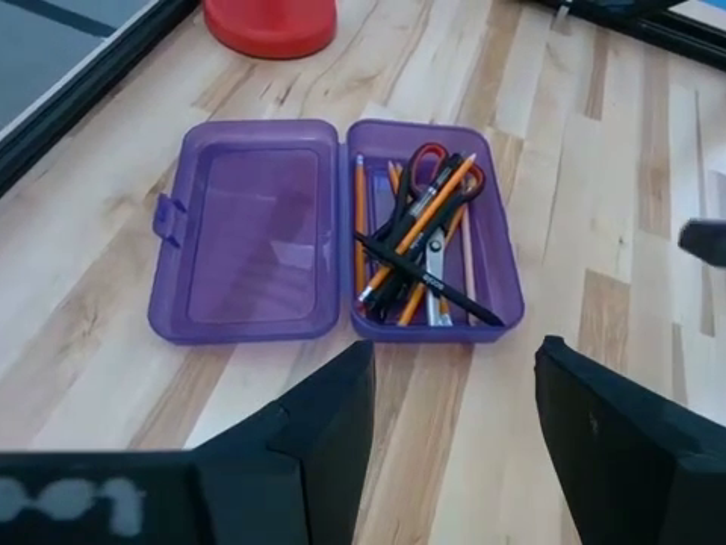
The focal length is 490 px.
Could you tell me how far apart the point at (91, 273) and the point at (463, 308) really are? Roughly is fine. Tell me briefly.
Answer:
Straight line: 29 cm.
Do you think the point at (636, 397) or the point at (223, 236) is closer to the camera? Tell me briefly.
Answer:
It looks like the point at (636, 397) is nearer.
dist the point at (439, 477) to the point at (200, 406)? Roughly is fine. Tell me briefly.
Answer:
Estimated: 18 cm.
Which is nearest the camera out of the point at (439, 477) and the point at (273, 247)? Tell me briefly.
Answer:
The point at (439, 477) is closer to the camera.
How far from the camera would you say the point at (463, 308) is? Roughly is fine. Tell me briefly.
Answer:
It's roughly 39 cm from the lens.
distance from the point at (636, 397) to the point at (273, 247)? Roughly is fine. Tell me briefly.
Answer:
Around 37 cm.
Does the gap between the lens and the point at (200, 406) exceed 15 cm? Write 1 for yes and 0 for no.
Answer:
1
